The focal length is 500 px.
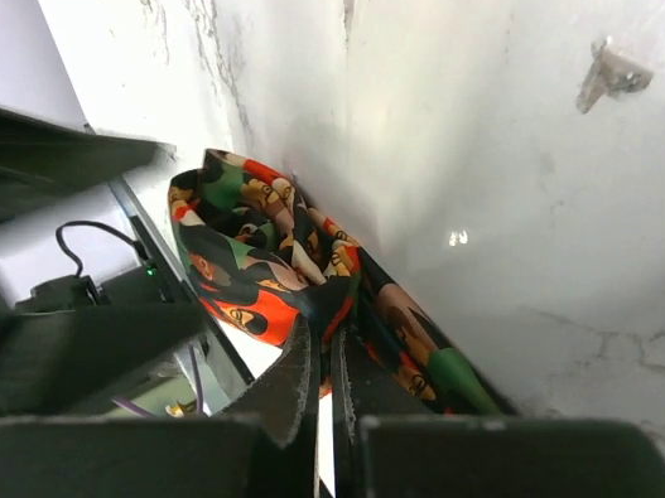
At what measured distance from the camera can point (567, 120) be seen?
6.8 centimetres

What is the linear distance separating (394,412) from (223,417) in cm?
4.8

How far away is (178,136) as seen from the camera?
257mm

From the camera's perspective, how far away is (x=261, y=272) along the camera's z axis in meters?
0.128

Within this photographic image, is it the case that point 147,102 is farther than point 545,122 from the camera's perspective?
Yes

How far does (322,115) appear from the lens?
12.4cm

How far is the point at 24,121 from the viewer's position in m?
0.144

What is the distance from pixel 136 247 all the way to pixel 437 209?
53.9cm

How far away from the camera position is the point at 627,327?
0.073m

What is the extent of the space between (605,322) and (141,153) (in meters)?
0.125

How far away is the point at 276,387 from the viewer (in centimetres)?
8.9

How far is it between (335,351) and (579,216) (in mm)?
61

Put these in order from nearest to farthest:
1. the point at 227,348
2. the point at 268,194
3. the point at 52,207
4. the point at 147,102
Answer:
the point at 52,207 → the point at 268,194 → the point at 147,102 → the point at 227,348

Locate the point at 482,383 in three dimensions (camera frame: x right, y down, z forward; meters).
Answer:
(0.034, 0.031, 0.112)

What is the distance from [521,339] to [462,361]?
2.1 cm

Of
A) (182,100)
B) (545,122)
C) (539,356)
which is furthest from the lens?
(182,100)

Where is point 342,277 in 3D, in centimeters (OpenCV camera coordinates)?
(0.3, 0.7, 12.4)

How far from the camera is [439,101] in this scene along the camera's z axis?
0.087 meters

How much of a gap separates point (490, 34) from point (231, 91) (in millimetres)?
114

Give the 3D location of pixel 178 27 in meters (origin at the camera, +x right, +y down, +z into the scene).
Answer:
(-0.058, -0.084, 0.188)

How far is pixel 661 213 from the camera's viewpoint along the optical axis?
0.062m

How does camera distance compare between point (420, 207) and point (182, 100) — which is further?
point (182, 100)

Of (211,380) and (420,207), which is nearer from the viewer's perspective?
(420,207)
